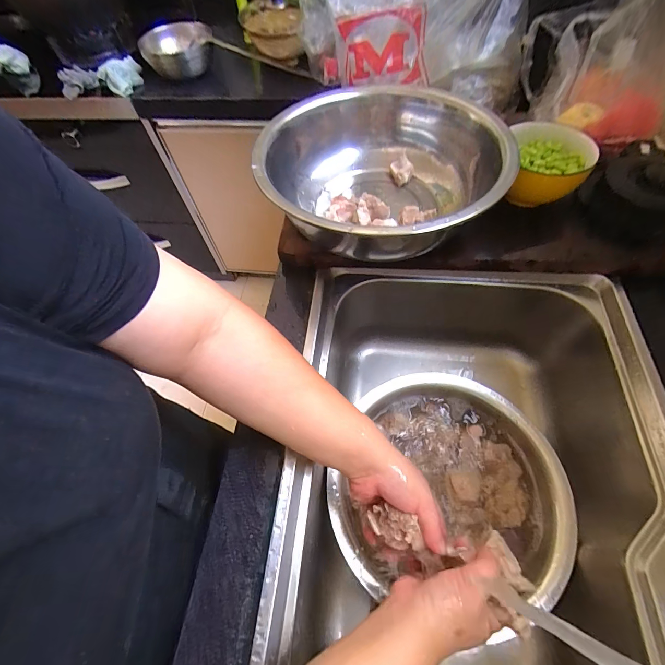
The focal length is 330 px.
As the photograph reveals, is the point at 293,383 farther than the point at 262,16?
No

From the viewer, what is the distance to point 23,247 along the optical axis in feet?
0.554

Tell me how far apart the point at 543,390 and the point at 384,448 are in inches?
15.40

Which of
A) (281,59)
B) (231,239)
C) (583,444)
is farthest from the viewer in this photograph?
(231,239)

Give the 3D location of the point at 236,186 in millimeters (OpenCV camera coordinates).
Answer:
(-319, -486, 1114)

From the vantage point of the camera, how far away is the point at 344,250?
0.454m

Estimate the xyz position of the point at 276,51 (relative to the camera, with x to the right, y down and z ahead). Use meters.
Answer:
(-0.137, -0.690, 0.822)

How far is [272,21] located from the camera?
849 millimetres

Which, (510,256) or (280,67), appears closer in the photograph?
(510,256)

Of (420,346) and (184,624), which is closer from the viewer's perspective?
(184,624)

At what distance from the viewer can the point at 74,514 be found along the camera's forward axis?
17.2 cm

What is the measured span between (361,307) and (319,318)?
0.112 m

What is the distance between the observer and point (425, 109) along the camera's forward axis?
0.555m

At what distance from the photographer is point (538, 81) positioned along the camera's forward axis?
0.624 metres

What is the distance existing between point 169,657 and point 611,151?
0.828m

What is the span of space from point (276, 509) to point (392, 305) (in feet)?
1.146

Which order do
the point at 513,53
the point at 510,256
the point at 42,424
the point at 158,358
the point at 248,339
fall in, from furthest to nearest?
1. the point at 513,53
2. the point at 510,256
3. the point at 248,339
4. the point at 158,358
5. the point at 42,424

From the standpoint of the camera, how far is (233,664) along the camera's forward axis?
297mm

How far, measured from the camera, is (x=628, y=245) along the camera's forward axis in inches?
17.77

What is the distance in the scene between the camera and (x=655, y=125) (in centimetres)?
52.4

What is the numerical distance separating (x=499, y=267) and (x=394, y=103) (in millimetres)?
336

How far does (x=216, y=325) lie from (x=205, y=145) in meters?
0.920

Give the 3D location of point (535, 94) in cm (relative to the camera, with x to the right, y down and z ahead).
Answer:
(38.5, -45.1, 63.3)
